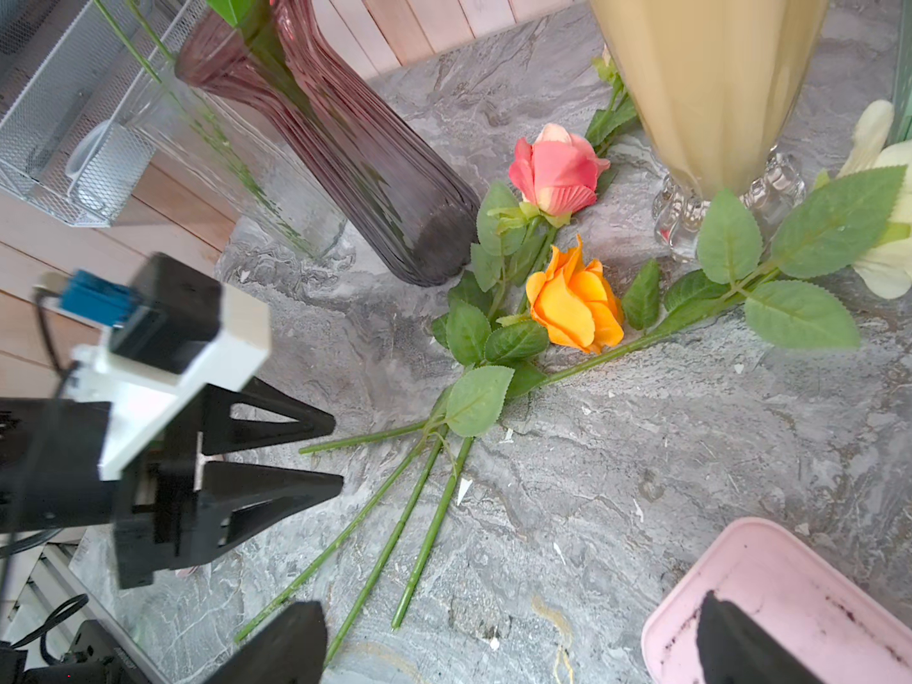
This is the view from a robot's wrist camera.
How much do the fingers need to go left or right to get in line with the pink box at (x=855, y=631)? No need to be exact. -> right by 14 cm
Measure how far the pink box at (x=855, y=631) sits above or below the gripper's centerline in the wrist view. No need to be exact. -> down by 8 cm
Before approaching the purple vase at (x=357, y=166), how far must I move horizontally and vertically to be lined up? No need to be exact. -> left by 12 cm; up by 8 cm
